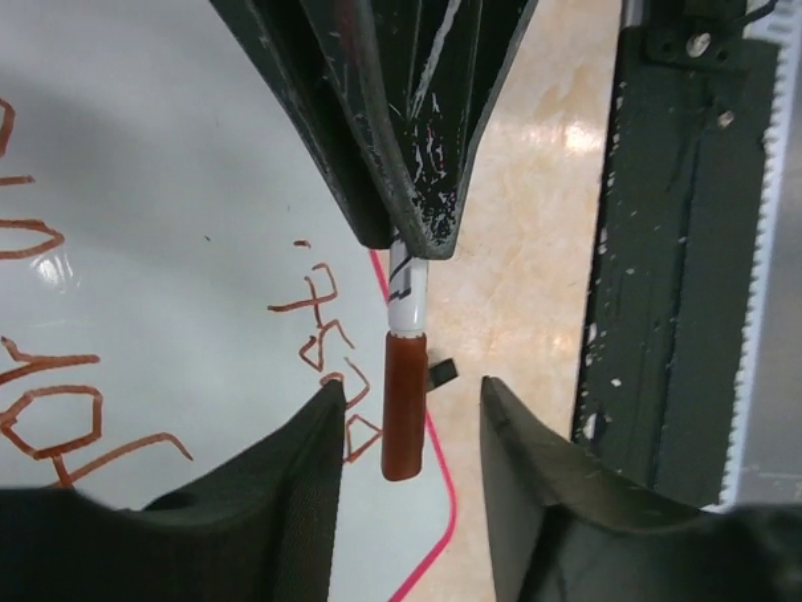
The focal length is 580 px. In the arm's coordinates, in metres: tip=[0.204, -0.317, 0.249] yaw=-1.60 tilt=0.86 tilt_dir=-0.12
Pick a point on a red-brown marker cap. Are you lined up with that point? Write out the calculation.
Red-brown marker cap: pixel (406, 350)
Going straight down, the gripper lands at: (411, 390)
Error right in the image ≈ -0.001 m
Error up in the image ≈ 0.011 m
Image right, in the arm's axes = (cos(yaw), sin(yaw)) = (cos(-1.60), sin(-1.60)) = (-0.029, -1.000)
Image up, in the arm's axes = (-sin(yaw), cos(yaw)) = (1.000, -0.029)
Move = error right × image right + error up × image up = -0.001 × (-0.029, -1.000) + 0.011 × (1.000, -0.029) = (0.011, 0.001) m
Target = tip + move = (0.204, -0.317) + (0.011, 0.001) = (0.215, -0.316) m
Length of the move = √(0.011² + 0.001²) = 0.011 m
Lined up (within 0.02 m)? 0.011 < 0.02, so yes
